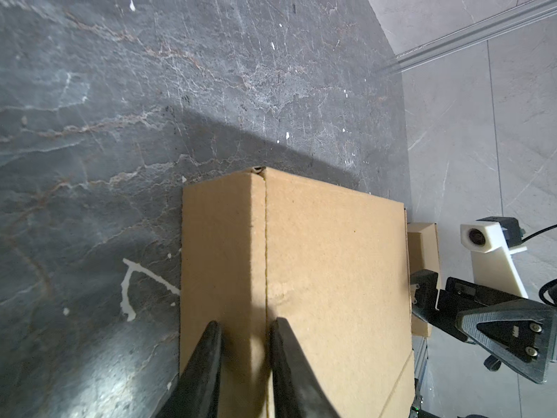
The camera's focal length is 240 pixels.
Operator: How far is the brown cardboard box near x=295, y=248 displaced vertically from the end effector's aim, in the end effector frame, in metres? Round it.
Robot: up: 0.02 m
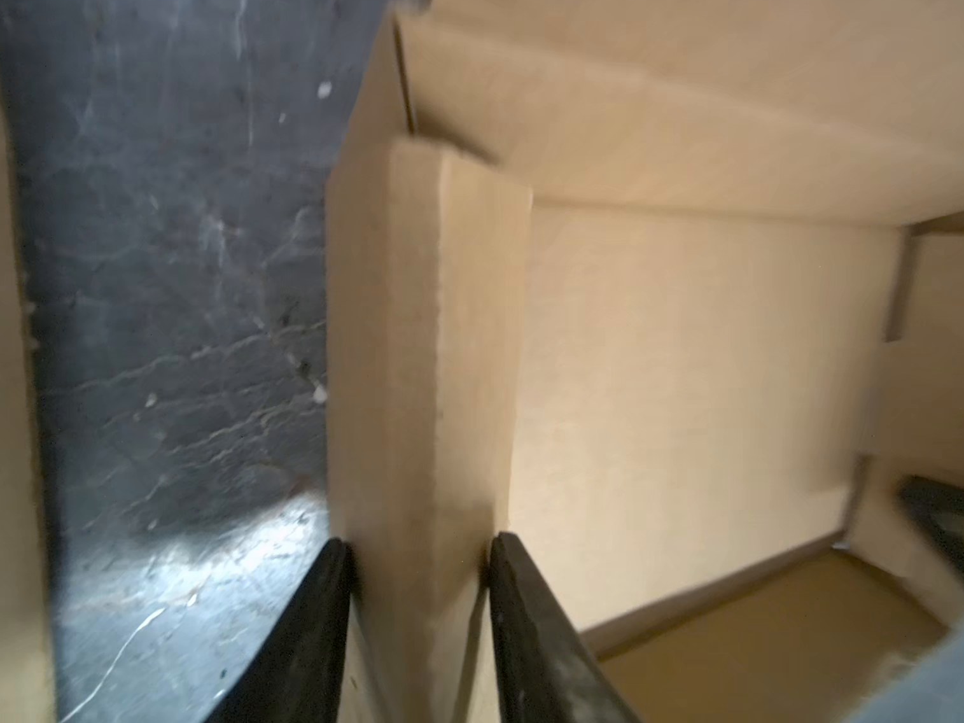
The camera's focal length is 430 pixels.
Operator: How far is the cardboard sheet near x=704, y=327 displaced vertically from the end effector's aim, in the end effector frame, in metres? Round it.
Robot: up: 0.02 m
